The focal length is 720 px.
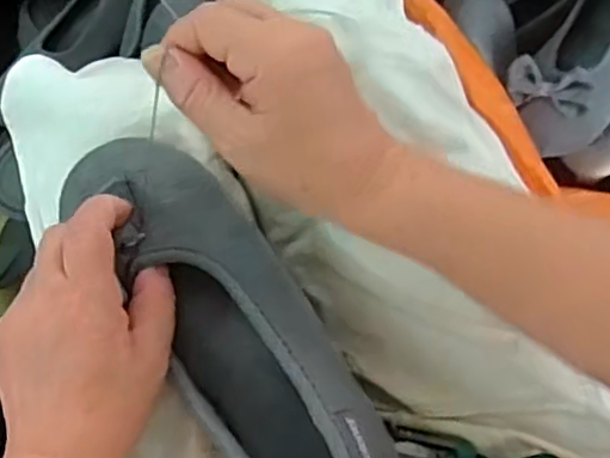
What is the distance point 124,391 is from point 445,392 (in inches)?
7.08

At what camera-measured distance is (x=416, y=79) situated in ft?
1.369

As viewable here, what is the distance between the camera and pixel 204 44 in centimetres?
31.4

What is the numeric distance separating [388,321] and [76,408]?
181mm

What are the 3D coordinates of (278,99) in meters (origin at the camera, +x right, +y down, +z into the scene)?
(-0.012, -0.056, 0.307)

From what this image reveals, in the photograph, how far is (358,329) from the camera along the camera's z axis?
0.432 meters

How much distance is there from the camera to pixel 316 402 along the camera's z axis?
0.345m

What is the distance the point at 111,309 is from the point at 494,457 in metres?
0.215

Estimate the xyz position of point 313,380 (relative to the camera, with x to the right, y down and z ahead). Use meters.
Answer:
(0.001, 0.070, 0.353)

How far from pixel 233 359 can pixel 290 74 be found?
0.545 ft

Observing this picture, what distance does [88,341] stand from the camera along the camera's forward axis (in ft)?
1.058

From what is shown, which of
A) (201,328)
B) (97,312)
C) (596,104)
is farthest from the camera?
(596,104)

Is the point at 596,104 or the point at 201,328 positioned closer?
the point at 201,328

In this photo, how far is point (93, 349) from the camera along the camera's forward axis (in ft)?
1.060

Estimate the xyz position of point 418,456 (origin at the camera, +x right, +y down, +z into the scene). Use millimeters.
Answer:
(57, 119, 414)

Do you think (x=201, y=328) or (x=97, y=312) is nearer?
(x=97, y=312)

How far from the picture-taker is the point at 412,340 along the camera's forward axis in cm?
41.9

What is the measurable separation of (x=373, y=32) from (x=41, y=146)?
21.5 centimetres

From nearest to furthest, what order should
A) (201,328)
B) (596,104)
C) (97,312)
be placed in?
(97,312), (201,328), (596,104)

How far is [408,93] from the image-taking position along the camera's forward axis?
410 mm

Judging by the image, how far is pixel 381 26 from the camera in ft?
1.373

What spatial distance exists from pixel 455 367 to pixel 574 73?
341mm
